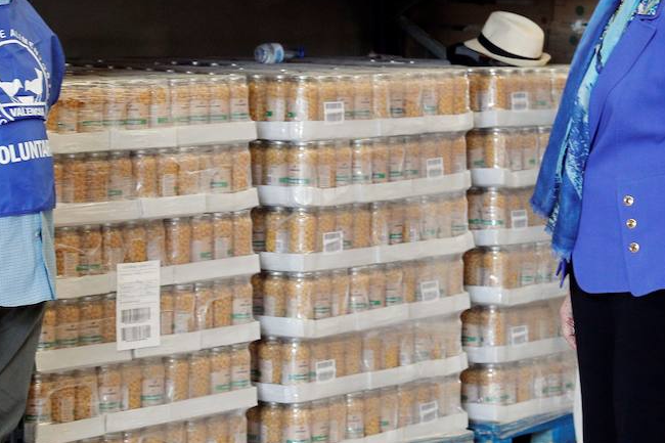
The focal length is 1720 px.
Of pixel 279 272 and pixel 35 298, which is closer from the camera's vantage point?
pixel 35 298

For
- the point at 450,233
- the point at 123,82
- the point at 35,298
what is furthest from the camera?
the point at 450,233

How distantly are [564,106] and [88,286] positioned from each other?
2.06 metres

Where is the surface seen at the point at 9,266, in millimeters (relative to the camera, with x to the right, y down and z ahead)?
(-919, 127, 4958)

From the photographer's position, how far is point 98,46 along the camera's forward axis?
27.1 feet

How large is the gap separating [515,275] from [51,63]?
2.79 meters

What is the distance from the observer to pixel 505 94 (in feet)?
24.3

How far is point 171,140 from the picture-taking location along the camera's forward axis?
6186 mm

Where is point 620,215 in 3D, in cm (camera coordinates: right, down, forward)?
(73, -2, 434)

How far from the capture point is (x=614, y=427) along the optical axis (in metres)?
4.45

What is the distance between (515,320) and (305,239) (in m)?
1.31

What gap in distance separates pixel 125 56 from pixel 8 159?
11.3 feet

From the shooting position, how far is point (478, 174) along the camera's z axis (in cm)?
738

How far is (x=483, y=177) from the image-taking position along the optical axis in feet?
24.2

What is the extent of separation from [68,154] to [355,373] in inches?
63.2

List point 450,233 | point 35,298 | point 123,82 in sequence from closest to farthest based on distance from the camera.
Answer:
point 35,298 → point 123,82 → point 450,233

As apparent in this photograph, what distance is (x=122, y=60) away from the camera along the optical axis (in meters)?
7.45

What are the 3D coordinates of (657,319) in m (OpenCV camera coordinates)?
(0.81, 0.25, 4.29)

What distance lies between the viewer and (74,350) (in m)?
5.95

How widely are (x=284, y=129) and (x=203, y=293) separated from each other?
2.34 feet

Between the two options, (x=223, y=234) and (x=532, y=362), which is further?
(x=532, y=362)

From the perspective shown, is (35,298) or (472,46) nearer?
(35,298)

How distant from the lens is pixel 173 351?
20.5 feet
